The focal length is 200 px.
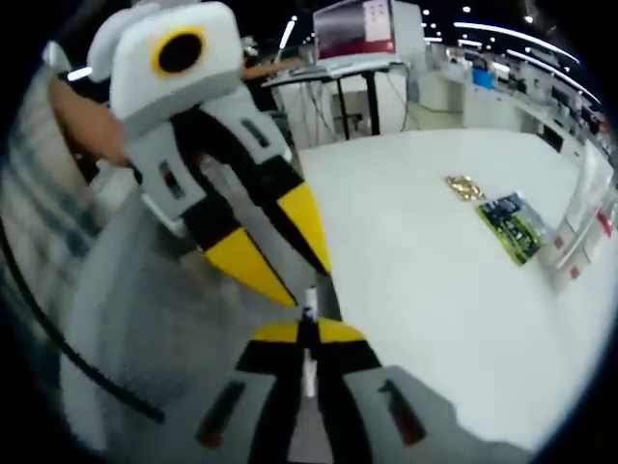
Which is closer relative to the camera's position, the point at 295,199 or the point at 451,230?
the point at 295,199

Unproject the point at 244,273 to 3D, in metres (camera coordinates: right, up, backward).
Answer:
(-0.031, -0.020, -0.091)

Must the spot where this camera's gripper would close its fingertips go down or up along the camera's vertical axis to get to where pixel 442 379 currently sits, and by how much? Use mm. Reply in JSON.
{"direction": "down", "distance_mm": 76}

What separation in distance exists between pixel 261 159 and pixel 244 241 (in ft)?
0.144

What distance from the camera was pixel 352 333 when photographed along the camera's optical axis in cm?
9.5

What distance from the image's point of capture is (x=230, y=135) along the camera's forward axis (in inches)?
3.87

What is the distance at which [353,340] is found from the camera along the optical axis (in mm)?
86

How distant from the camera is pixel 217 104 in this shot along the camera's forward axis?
95 millimetres

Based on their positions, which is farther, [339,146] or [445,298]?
[339,146]

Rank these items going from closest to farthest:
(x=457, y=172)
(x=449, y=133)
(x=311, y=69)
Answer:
(x=457, y=172), (x=311, y=69), (x=449, y=133)

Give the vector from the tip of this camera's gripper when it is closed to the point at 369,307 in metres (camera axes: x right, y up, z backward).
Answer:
(0.047, -0.020, -0.053)

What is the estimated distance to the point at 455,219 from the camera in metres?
0.225

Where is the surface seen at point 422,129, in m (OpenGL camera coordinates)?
(1.474, 1.324, -2.099)

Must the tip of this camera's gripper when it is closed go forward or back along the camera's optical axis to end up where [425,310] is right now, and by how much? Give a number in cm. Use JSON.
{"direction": "forward", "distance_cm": 3.5}

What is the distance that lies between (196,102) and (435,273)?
25.7 cm

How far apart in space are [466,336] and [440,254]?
0.332 ft

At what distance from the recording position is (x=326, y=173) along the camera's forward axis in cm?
35.3

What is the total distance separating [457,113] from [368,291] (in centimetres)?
418.9

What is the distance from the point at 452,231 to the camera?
0.214m

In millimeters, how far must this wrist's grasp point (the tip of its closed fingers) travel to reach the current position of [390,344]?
81

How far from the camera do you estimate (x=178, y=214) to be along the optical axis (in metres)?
0.082

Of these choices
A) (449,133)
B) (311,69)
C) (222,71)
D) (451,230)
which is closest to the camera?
(222,71)

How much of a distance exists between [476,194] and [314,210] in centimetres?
30.7

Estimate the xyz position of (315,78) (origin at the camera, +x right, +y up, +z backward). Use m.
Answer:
(0.012, 0.309, -0.328)

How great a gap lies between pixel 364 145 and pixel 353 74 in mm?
166

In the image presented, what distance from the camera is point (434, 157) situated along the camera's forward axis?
0.335 meters

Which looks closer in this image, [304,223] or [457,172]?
[304,223]
